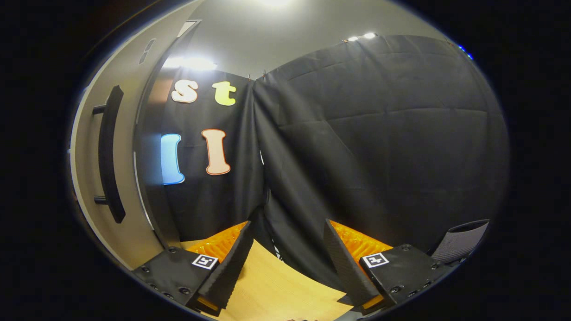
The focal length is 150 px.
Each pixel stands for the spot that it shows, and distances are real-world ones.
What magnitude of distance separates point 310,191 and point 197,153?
26.52 inches

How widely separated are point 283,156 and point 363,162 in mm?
472

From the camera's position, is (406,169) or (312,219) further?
(312,219)

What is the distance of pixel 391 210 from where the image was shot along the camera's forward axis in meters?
0.480

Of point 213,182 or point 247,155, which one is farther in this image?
point 247,155

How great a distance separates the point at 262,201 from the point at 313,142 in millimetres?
582

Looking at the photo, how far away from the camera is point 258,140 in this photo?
1.008m

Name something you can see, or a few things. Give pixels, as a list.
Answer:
- door (124,144)

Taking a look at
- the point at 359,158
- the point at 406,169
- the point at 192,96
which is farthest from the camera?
the point at 192,96

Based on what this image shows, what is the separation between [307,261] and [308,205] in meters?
0.462

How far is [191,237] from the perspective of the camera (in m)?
0.610

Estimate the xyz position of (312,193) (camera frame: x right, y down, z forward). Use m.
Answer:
(0.144, 0.203, 0.773)

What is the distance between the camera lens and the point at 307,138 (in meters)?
0.765

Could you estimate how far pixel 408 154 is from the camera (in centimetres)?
43.6

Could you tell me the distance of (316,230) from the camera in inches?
28.57

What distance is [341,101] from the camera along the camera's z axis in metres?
0.626

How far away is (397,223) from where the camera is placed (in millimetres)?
450

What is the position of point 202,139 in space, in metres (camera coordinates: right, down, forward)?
(-0.480, -0.137, 0.749)
